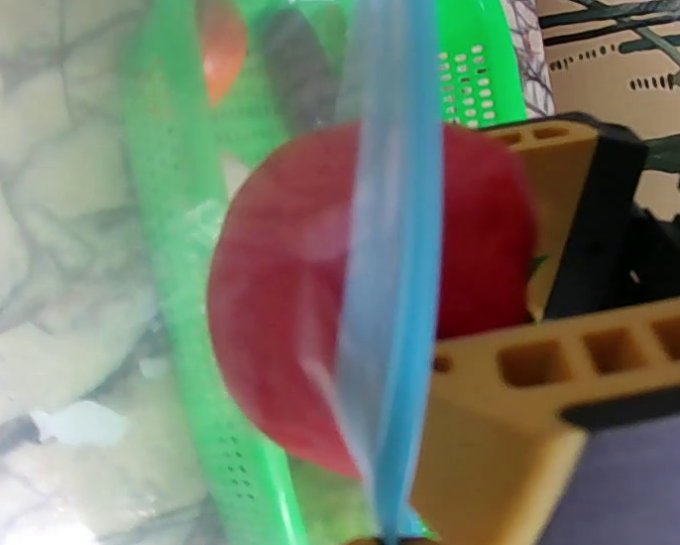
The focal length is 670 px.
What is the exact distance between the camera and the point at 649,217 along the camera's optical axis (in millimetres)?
171

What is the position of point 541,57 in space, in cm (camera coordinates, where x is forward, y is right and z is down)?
(68.7, 22.2, -23.9)

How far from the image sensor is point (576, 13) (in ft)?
2.341

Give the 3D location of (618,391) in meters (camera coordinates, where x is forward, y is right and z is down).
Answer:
(0.082, 0.037, 0.016)

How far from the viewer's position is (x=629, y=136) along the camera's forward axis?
162 millimetres

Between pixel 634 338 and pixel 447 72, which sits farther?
pixel 447 72

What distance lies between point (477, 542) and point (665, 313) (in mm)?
45

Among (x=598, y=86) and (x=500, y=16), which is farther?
(x=598, y=86)

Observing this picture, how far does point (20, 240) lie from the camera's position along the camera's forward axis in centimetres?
25.9

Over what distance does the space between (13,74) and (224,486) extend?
8.41 inches

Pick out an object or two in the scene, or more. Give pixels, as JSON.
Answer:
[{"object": "red tomato", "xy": [282, 306]}]

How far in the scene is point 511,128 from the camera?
0.175 meters

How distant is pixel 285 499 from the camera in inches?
9.63

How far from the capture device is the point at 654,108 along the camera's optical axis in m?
0.688

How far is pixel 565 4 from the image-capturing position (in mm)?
719

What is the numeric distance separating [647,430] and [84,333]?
0.848 feet

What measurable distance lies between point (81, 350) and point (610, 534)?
9.83 inches

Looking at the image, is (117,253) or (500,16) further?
(500,16)
